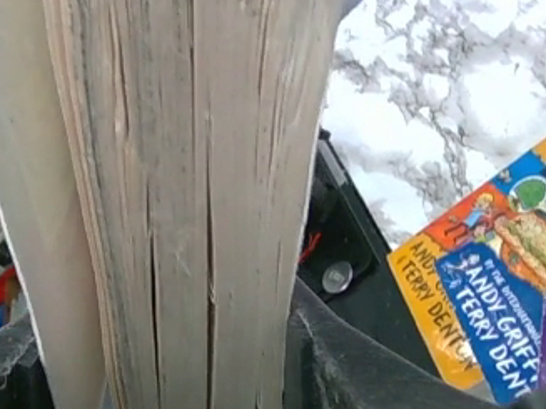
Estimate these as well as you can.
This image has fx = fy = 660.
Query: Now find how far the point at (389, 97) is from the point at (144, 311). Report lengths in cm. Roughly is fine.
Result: 58
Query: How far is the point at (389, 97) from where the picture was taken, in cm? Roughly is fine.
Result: 65
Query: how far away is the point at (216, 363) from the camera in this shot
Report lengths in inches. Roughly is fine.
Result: 4
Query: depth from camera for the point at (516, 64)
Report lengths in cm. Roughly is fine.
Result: 56
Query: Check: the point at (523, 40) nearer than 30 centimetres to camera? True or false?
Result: False.
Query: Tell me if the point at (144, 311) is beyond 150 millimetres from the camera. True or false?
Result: False.
